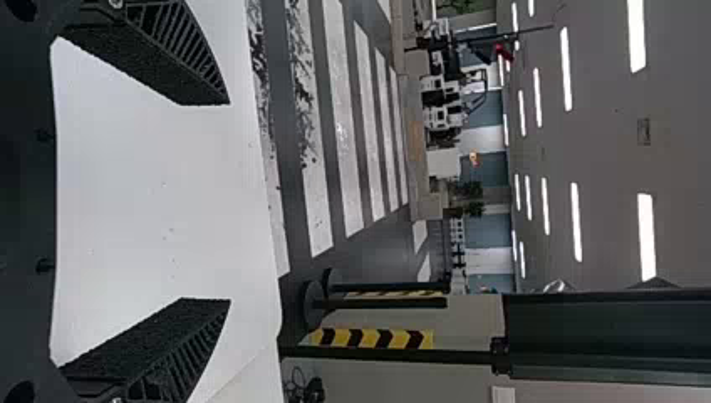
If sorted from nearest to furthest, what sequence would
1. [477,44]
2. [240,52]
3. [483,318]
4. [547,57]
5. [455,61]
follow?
[240,52], [483,318], [477,44], [547,57], [455,61]

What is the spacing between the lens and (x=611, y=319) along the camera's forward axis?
1.304m

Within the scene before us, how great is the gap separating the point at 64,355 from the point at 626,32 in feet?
15.581

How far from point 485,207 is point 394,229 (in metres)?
8.195

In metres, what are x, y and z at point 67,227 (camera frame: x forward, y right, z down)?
(0.309, -0.251, 0.024)

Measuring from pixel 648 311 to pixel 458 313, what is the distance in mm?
1314

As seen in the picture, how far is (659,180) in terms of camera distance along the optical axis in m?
3.186

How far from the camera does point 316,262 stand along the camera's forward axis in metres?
2.588

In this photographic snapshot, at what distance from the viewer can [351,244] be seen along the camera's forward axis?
334.6 centimetres

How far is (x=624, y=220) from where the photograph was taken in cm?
396.9

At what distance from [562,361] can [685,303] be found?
47.1 centimetres

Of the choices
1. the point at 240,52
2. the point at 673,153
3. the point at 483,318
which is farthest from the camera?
the point at 673,153

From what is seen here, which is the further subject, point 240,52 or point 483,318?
point 483,318

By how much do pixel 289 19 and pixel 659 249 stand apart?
145.57 inches

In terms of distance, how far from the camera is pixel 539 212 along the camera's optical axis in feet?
29.375

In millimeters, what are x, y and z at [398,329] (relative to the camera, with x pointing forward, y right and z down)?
(2295, 233, 820)

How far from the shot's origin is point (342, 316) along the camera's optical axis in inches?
101.58

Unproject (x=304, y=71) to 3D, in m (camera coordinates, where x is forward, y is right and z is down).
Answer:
(2.642, -0.413, -0.934)

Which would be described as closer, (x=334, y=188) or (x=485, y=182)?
(x=334, y=188)

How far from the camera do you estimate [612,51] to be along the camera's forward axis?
3.933m

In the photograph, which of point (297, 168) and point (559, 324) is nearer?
point (559, 324)

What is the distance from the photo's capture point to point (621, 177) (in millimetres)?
3981

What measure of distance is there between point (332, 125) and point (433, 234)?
23.996 ft
